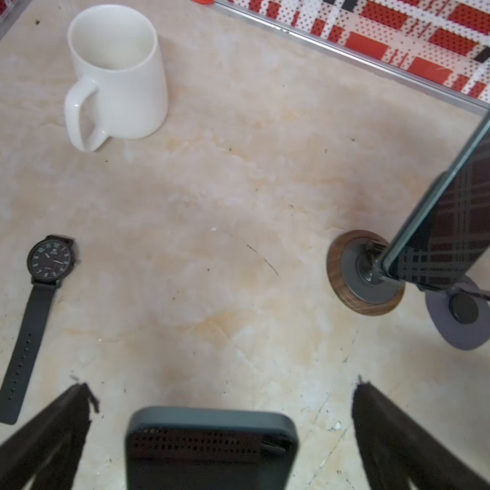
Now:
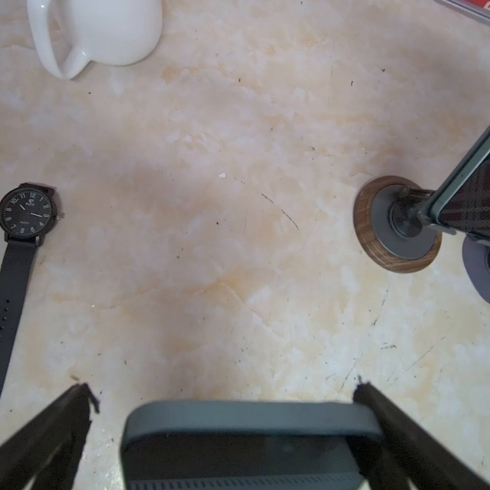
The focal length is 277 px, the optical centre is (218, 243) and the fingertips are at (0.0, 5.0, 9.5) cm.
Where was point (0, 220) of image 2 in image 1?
[29, 266]
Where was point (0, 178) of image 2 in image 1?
[31, 230]
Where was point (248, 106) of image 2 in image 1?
[237, 171]
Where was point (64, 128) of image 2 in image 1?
[85, 189]
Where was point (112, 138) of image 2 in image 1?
[123, 197]
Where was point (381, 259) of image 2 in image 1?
[350, 303]
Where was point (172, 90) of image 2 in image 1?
[174, 158]
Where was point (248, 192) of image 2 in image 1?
[235, 243]
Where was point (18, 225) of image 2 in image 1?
[43, 270]
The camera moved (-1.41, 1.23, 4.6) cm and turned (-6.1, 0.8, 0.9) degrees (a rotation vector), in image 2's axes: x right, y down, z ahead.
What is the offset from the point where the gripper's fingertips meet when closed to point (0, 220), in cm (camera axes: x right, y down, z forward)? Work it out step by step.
Same point in image 1: (29, 266)
Lens distortion: small
With the camera's turn undone = (29, 266) rotated by (6.1, -0.8, -0.9) degrees = (24, 240)
Shift in x = 24 - 0 = 24 px
Pixels from centre = 24 - 218 = -194 px
Depth = (focal length · move right - pixels from centre · move ahead) / shift = (277 · (-1.41) - (-194) · 4.6) / 24 = (-390.57 - (-892.4)) / 24 = 501.83 / 24 = 20.9 cm
Right of the camera = (x - centre x) · depth / focal length = (0 - 218) · 20.9 / 277 = -16.4 cm
Down from the camera = (y - centre y) · depth / focal length = (220 - 243) · 20.9 / 277 = -1.7 cm
Offset = (right, down, depth) - fingertips = (-16.4, -1.7, 20.9) - (0.0, 5.0, 9.5) = (-16.4, -6.7, 11.4) cm
Is that point where the fingertips would close? no
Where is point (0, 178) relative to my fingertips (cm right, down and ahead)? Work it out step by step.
Same point in image 1: (31, 230)
Lens distortion: small, but non-square pixels can throw off triangulation
Depth by eye ≈ 22.9 cm
Right of the camera ≈ -18.1 cm
Down from the camera ≈ -5.1 cm
Offset = (right, down, depth) - fingertips = (-18.1, -5.1, 22.9) - (0.0, 5.0, 9.5) = (-18.1, -10.1, 13.4) cm
Is that point where the fingertips would close? no
